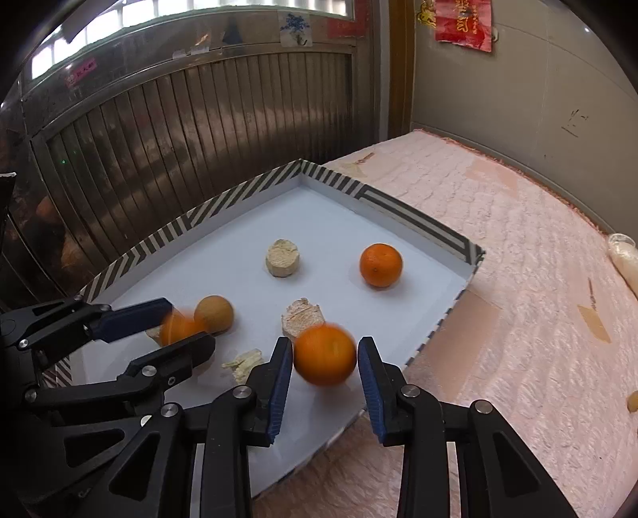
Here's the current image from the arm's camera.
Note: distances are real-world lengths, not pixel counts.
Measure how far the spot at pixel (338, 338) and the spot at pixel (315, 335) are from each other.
about 11 mm
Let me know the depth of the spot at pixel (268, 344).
about 158 mm
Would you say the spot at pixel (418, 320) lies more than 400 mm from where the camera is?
no
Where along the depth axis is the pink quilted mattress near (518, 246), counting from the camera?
about 213 mm
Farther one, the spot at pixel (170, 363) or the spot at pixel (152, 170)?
the spot at pixel (152, 170)
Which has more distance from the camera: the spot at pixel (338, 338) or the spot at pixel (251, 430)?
the spot at pixel (338, 338)
